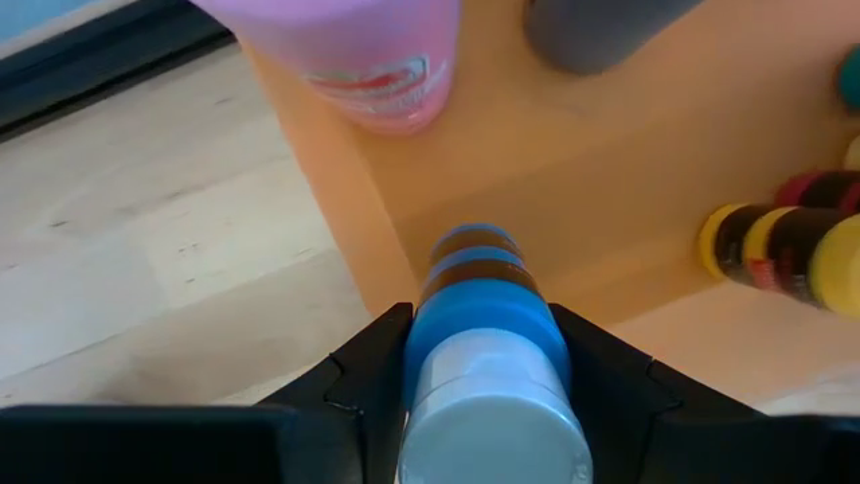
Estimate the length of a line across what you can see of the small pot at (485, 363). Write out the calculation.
Real size ~ 3.1 cm
Opposite edges: (405, 353), (567, 353)
Size in pixels = 567 - 405 = 162 px
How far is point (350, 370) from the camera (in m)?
0.069
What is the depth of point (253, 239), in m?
0.198
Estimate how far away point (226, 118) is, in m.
0.191
